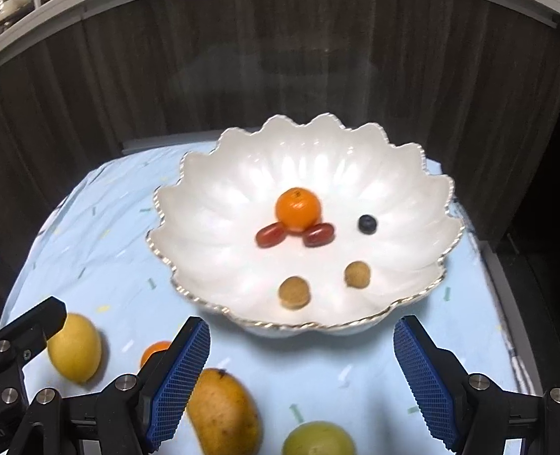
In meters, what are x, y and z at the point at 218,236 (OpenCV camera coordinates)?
(-0.063, 0.009, 0.312)

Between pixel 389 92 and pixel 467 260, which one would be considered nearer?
pixel 467 260

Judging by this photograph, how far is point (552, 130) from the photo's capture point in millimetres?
444

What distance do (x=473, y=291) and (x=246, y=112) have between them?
1.639 ft

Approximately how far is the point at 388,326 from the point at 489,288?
4.37 inches

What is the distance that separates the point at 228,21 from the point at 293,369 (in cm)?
52.3

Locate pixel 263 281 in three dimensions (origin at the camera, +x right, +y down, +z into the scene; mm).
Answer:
(-15, 49, 273)

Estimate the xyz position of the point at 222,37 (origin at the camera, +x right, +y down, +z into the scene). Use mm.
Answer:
(-106, -334, 457)

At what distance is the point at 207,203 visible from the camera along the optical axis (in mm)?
327

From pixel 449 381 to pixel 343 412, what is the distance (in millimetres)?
151

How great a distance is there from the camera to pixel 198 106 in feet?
1.837

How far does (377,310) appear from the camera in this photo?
0.214 meters

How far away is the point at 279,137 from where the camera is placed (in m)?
0.366

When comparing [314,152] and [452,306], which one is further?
[314,152]

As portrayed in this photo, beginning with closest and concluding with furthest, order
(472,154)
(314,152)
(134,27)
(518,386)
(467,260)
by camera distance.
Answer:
(518,386), (467,260), (314,152), (134,27), (472,154)

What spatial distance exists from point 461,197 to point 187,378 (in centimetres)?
76.6

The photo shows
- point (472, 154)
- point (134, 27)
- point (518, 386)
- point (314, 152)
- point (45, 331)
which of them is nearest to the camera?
point (45, 331)

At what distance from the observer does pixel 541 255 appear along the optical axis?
0.522m

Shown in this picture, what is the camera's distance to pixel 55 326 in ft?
0.383

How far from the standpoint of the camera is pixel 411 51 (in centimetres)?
44.5

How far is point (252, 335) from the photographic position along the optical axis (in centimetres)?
24.3

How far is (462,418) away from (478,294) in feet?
0.736

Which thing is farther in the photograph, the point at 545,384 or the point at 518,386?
the point at 545,384
